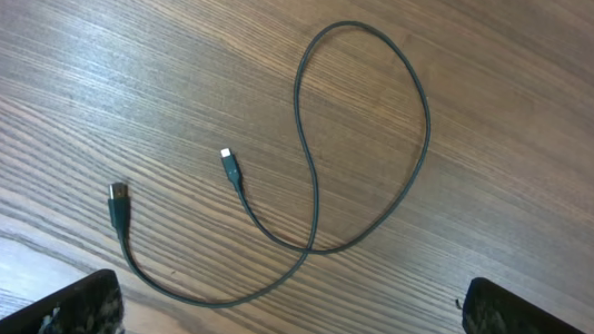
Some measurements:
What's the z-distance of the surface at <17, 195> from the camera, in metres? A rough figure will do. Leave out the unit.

0.31

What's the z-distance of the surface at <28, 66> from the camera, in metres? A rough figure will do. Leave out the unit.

0.31

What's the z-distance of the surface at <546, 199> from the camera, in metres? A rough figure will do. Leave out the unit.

0.40

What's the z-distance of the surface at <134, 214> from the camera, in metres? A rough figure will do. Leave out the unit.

0.32

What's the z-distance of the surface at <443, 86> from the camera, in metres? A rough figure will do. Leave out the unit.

0.38

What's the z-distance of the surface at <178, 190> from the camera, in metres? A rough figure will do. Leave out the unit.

0.33

